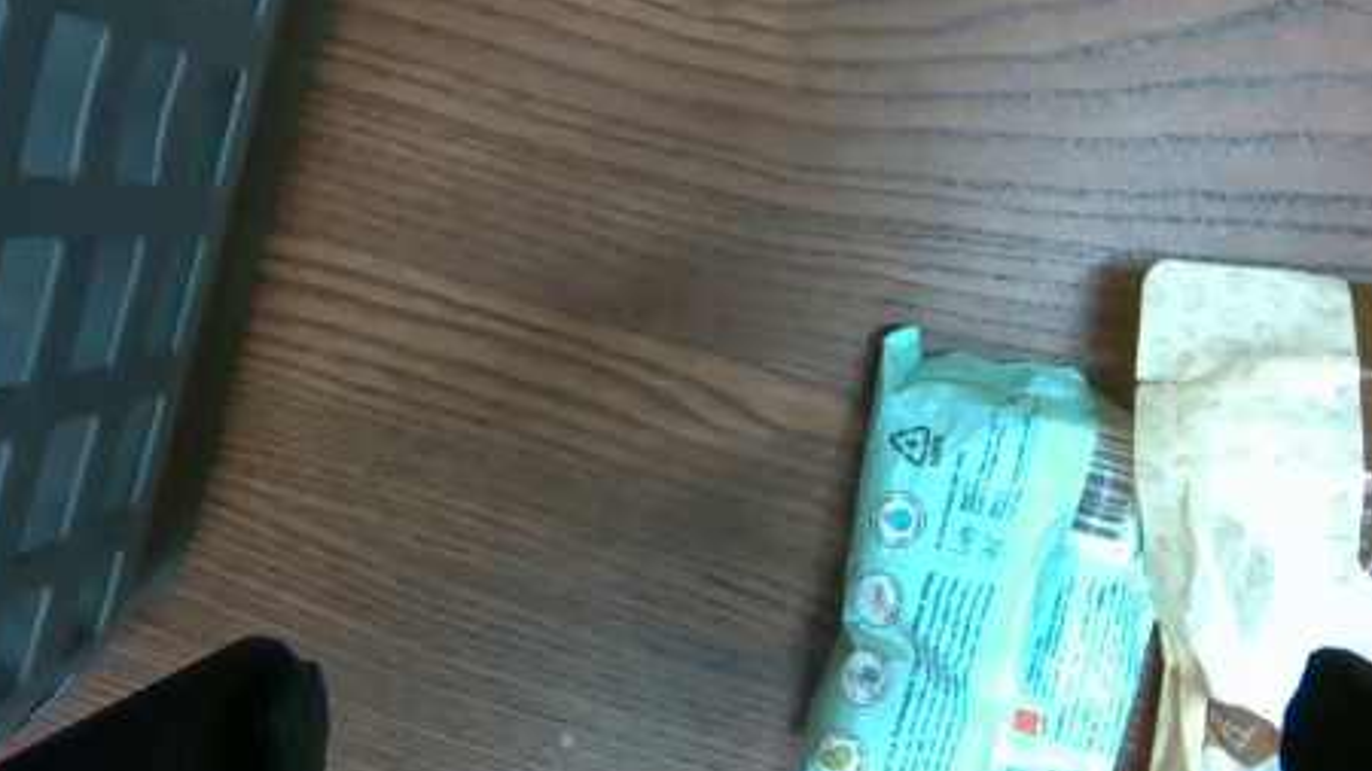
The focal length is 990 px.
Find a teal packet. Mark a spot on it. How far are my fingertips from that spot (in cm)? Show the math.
Where the fingertips would meet: pixel (780, 697), depth ≈ 9.5 cm
Teal packet: pixel (974, 705), depth ≈ 22.6 cm
Ahead = object depth - fingertip depth = 22.6 - 9.5 = 13.1 cm
Right of the fingertips ≈ 4.3 cm
Down from the fingertips ≈ 4.8 cm
Straight-line distance = sqrt(ahead^2 + right^2 + down^2) = sqrt(13.1^2 + 4.3^2 + 4.8^2) = 14.6 cm
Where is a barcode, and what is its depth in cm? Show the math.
Location: (1108, 522)
Edge pixels: (1105, 425), (1105, 537)
Apparent size = 537 - 425 = 112 px
Physical size ≈ 2.6 cm
Distance = focal length * physical size / apparent size = 990 * 2.6 / 112 = 23.0 cm
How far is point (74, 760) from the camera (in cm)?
6.8
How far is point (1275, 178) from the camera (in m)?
0.239
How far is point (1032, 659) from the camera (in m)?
0.227
